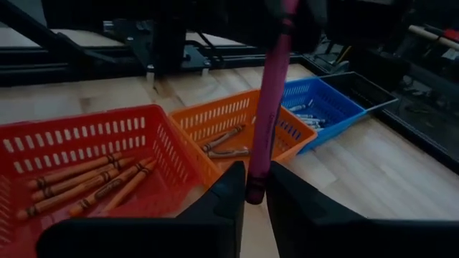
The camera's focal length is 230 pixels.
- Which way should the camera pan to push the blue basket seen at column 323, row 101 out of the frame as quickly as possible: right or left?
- Left.
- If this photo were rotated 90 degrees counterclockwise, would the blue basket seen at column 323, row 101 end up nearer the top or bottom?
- Top.
